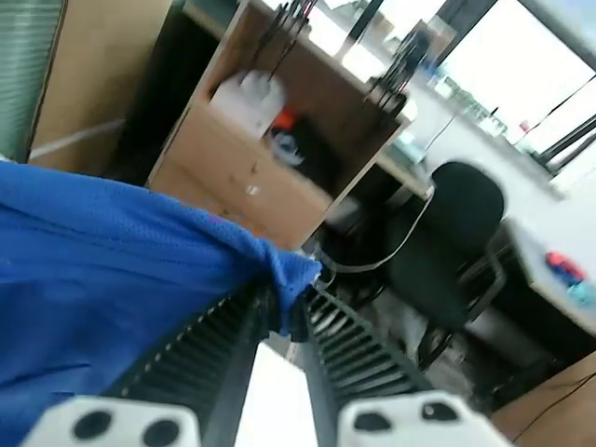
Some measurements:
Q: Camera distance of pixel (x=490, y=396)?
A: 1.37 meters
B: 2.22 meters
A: B: 2.22 meters
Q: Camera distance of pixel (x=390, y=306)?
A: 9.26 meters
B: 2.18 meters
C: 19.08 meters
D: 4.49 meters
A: B: 2.18 meters
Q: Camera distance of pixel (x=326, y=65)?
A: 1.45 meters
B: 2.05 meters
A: A: 1.45 meters
